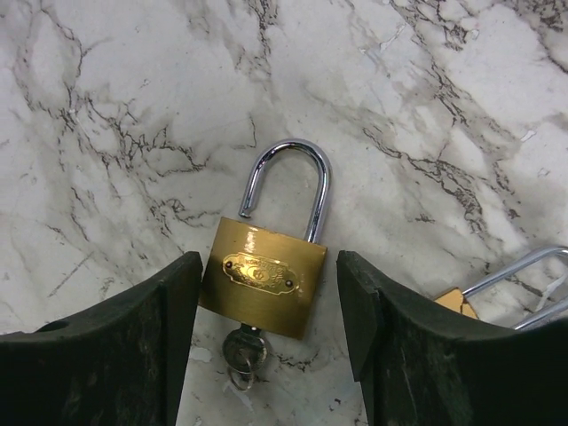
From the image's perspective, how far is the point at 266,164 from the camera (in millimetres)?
163

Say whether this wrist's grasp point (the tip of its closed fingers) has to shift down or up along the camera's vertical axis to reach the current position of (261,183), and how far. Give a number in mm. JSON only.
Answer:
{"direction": "up", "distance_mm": 33}

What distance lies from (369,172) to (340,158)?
15 mm

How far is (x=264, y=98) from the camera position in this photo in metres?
0.168

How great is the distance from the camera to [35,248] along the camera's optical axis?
0.177 metres

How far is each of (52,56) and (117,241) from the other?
0.111 metres

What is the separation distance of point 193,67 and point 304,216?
0.095 meters

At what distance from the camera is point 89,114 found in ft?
0.595

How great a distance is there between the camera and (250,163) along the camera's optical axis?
0.541 feet

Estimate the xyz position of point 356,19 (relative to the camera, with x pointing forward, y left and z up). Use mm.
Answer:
(166, -34, 93)

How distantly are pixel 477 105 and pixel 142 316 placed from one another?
156 mm

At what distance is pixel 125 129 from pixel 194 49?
0.054 meters

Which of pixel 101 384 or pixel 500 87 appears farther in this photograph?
pixel 500 87

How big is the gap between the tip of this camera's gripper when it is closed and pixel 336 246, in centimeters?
3.0

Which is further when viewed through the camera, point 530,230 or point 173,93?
point 173,93

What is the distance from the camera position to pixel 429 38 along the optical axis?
160 millimetres

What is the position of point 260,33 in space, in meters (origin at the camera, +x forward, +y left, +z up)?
(0.172, 0.012, 0.090)

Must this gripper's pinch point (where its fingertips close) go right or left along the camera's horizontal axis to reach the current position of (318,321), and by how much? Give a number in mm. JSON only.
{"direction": "right", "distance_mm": 21}

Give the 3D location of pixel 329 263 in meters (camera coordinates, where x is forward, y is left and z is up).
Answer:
(0.154, -0.019, -0.021)

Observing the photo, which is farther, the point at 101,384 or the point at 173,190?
the point at 173,190

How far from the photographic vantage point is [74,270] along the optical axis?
0.565 ft

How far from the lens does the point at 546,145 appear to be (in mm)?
147

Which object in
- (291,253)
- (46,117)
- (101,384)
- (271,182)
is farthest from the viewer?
(46,117)

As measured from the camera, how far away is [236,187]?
0.165m

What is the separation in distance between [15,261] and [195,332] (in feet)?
0.341

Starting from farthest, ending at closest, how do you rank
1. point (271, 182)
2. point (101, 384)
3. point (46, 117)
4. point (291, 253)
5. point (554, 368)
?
point (46, 117), point (271, 182), point (291, 253), point (101, 384), point (554, 368)

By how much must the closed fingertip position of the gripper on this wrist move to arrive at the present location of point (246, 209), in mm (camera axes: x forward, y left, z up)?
(11, 11, 21)
